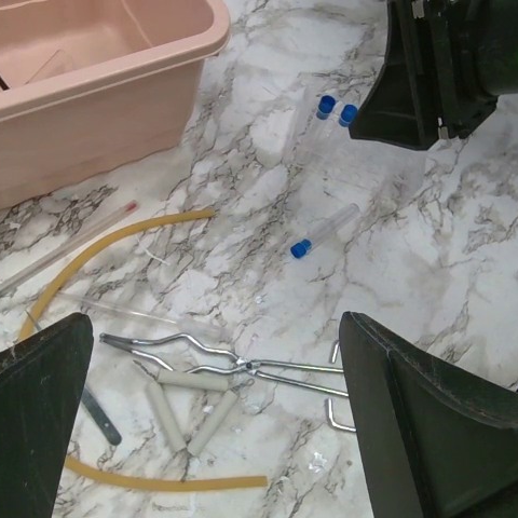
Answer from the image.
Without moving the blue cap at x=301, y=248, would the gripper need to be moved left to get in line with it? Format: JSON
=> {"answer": false}
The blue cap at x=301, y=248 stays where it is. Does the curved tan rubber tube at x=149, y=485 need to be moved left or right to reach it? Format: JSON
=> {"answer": "right"}
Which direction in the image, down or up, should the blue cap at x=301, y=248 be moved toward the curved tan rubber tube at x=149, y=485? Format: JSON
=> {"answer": "down"}
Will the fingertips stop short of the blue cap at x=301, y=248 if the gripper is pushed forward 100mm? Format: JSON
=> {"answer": true}
